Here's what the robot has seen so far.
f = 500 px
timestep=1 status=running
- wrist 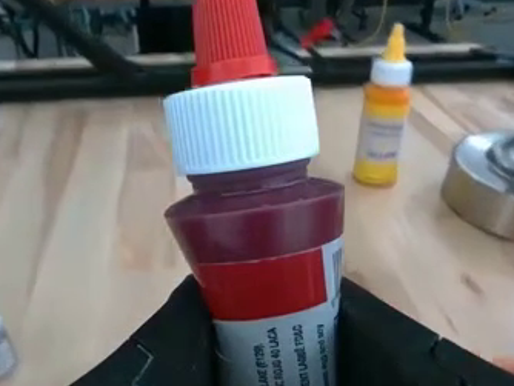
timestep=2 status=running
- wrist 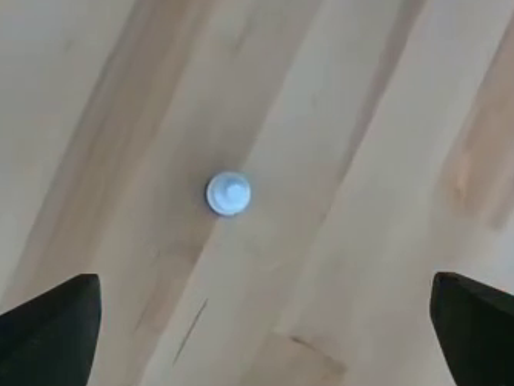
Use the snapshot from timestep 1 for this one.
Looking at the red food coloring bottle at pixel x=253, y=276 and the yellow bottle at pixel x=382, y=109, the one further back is the yellow bottle.
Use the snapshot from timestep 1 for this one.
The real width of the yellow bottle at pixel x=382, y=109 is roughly 0.033 m.
